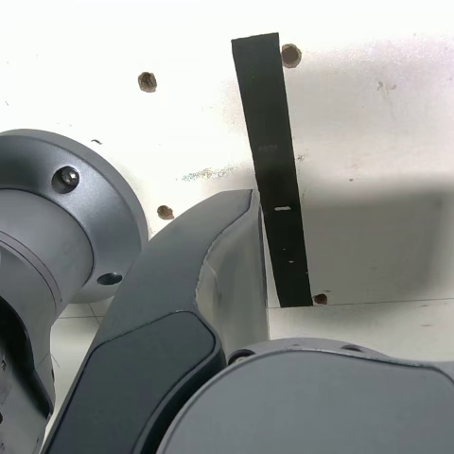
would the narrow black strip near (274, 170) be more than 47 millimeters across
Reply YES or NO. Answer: NO.
